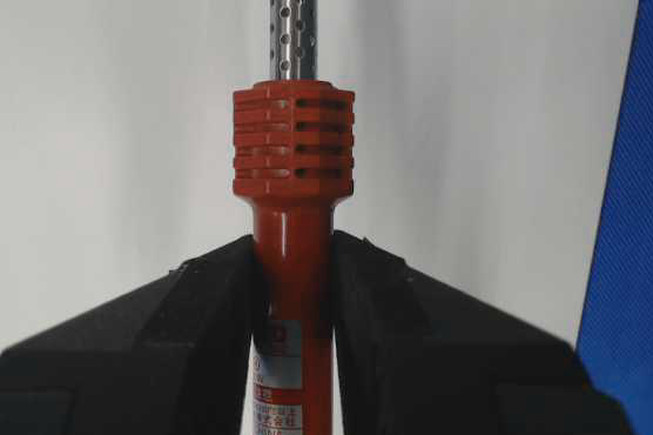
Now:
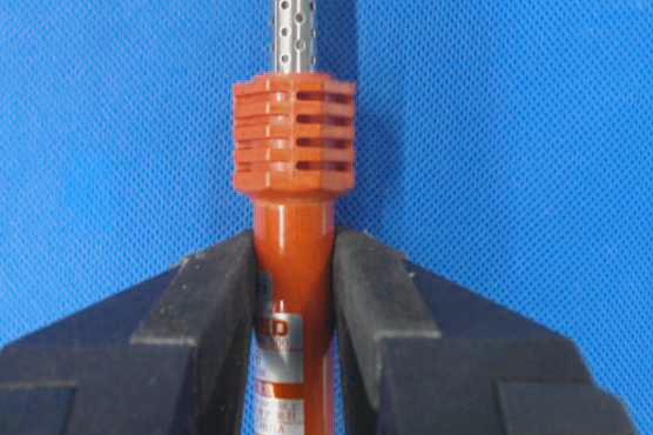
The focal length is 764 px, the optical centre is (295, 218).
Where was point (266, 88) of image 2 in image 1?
moved
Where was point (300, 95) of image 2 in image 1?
moved
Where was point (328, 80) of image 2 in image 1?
moved
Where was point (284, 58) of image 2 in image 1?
moved
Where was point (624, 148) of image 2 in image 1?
out of view
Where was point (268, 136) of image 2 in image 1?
moved
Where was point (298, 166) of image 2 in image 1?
moved
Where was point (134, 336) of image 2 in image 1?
on the gripper
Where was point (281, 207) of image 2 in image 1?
moved
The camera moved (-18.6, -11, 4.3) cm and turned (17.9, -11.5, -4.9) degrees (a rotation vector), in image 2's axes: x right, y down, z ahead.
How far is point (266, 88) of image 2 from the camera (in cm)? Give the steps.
Same point in image 1: it moved, so can't triangulate
Depth ~ 14.7 cm
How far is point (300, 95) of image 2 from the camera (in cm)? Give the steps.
Same point in image 1: it moved, so can't triangulate
Depth ~ 14.6 cm
